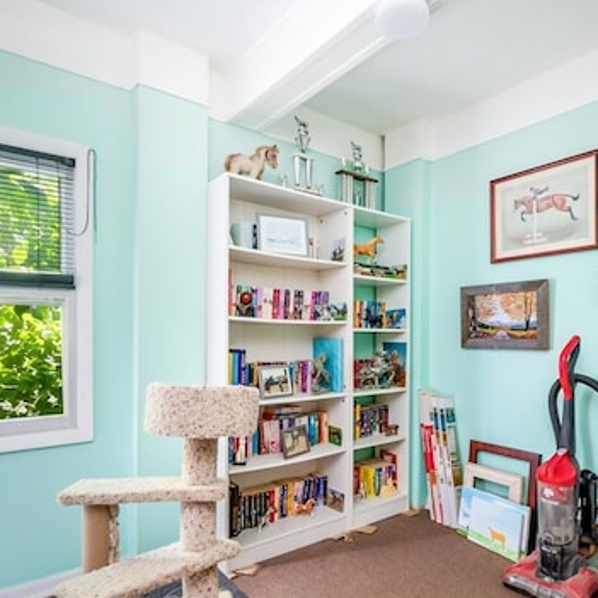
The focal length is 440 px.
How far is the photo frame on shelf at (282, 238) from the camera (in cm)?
251.0
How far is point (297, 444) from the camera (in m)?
2.529
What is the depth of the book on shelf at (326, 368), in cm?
273.6
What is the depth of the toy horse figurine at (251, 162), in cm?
238.9
